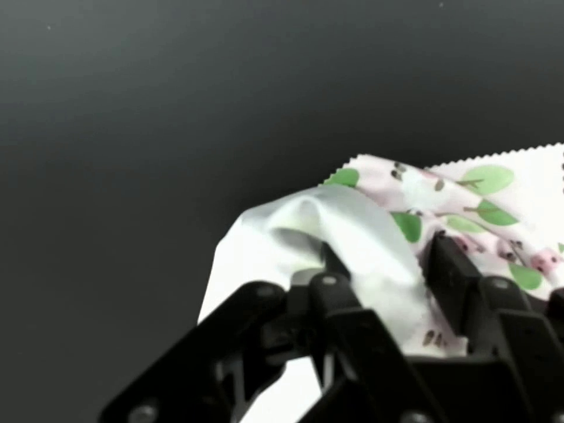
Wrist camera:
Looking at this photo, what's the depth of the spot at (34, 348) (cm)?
23 centimetres.
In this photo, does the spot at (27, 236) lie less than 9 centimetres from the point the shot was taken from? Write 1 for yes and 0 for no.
0
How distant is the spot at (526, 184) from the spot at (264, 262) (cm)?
10 centimetres.
